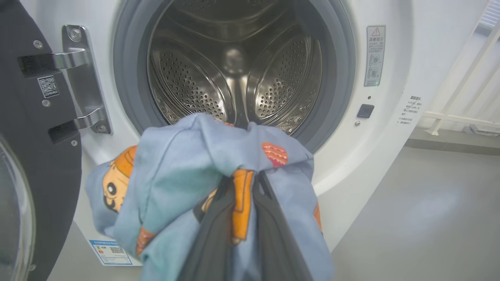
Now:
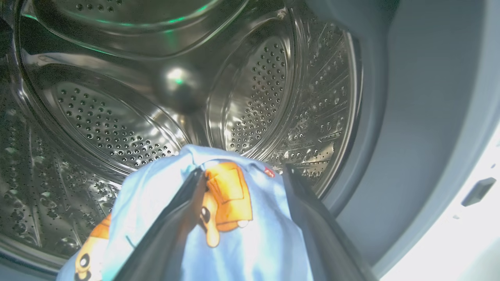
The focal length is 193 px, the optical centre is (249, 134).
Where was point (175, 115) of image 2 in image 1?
[227, 80]
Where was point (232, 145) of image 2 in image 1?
[259, 109]
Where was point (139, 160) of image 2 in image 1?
[197, 108]
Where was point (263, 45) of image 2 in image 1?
[292, 40]
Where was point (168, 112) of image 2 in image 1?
[224, 77]
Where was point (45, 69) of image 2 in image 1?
[158, 39]
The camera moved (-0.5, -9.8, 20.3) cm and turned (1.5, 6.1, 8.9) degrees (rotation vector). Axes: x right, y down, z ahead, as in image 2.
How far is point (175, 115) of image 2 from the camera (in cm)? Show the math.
Match in image 1: (227, 80)
Lens distortion: small
Corrected for the turn = (227, 80) rotated by (-1.5, -6.1, -8.9) degrees = (198, 90)
Disparity in y = 90 − 115 = -25 px
Pixels from centre = 90 − 134 = -44 px
Depth = (focal length × move down − pixels from centre × move ahead) ÷ disparity = (193 × (-9.8) − (-44) × 20.3) ÷ (-25) = (-1891.4 − (-893.2)) ÷ (-25) = -998.2 ÷ (-25) = 39.9 cm
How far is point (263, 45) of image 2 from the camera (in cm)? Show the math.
Match in image 1: (292, 40)
Lens distortion: small
Corrected for the turn = (292, 40) rotated by (-1.5, -6.1, -8.9) degrees = (256, 44)
Disparity in x = 256 − 263 = -7 px, too small to triangulate
Estimated depth ≈ 37.1 cm
